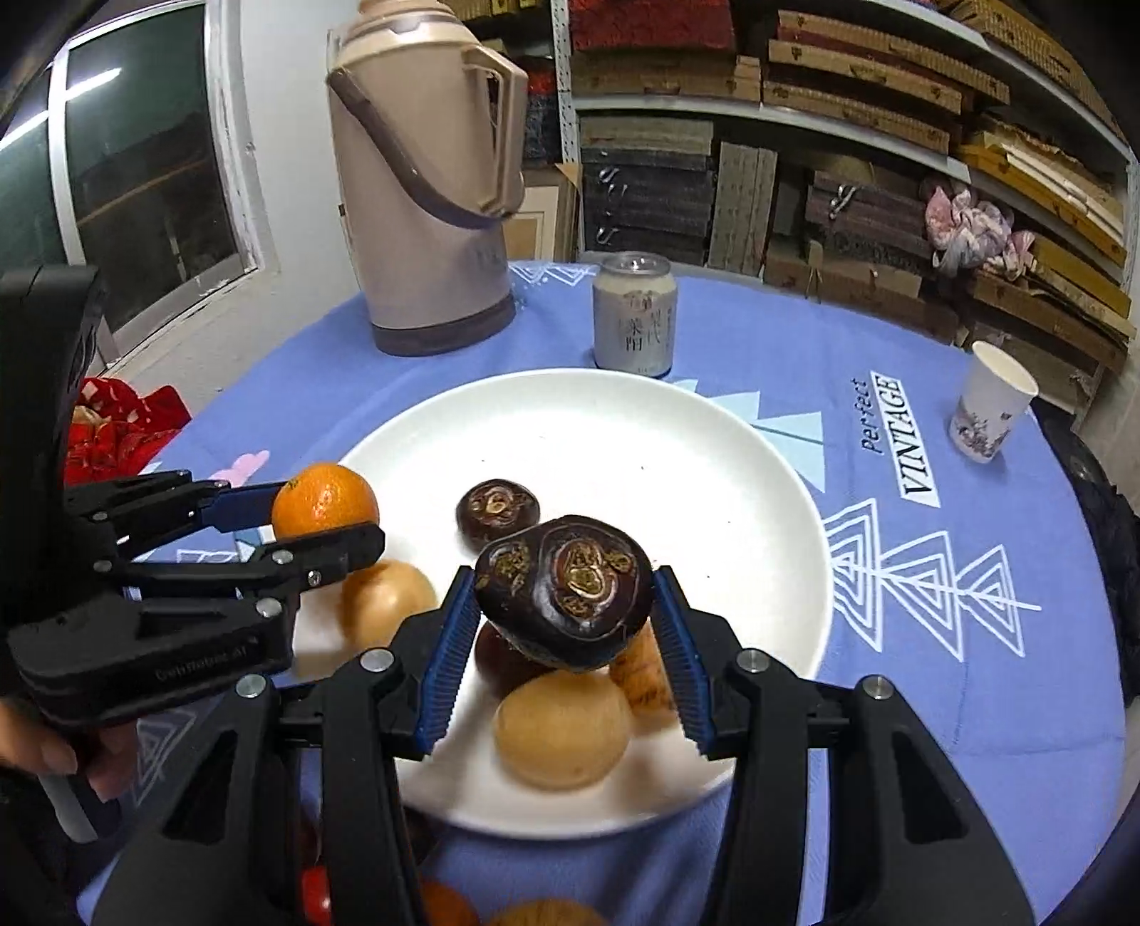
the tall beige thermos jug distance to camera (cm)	28.4
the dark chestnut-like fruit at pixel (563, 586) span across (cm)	4.4
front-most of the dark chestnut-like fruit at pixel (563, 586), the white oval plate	dark chestnut-like fruit
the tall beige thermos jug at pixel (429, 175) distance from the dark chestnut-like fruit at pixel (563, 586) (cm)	33.8
